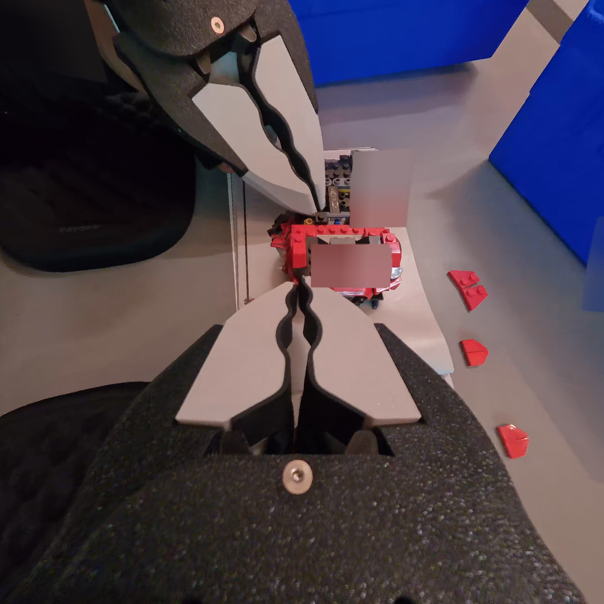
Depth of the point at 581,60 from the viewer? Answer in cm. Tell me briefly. Close to 14.8 centimetres.
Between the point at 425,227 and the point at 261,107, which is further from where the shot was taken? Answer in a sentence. The point at 425,227 is the more distant one.
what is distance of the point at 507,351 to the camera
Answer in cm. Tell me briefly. About 16.6 centimetres from the camera.
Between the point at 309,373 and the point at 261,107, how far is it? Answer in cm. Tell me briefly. Best guess: 15.2 centimetres.
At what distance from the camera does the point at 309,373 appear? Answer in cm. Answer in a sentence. Its depth is about 7.6 centimetres.
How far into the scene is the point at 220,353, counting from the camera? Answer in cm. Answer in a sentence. It's about 8.3 centimetres away.
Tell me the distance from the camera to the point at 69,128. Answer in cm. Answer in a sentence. That's 18.7 centimetres.
